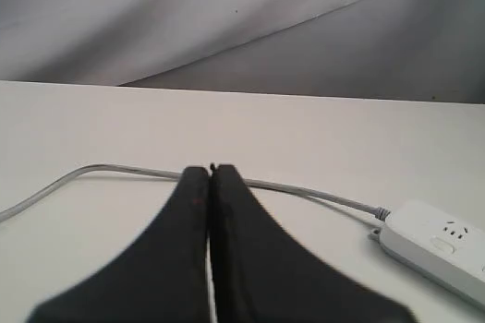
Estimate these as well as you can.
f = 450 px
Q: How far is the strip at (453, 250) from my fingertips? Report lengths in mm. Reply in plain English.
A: Straight-line range from the fingertips to the strip at (453, 250): 342 millimeters.
